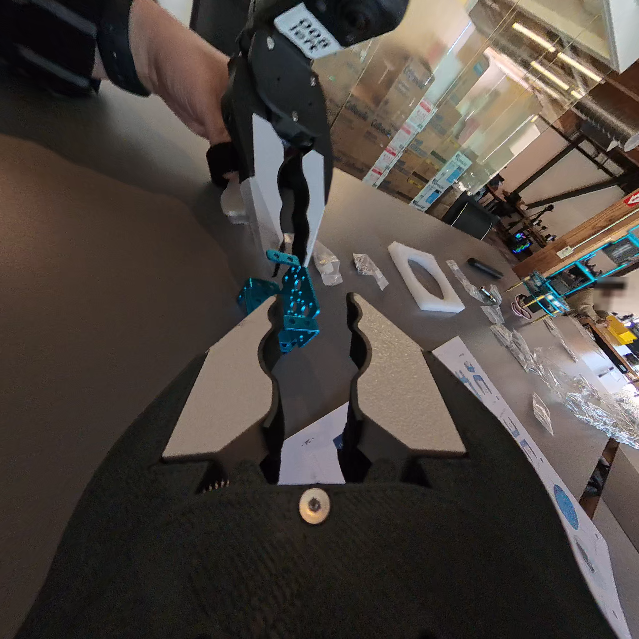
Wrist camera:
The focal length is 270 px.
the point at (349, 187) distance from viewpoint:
47.5 cm.
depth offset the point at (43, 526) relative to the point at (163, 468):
4.2 cm.
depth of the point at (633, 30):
252.2 cm.
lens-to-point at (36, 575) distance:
9.6 cm.
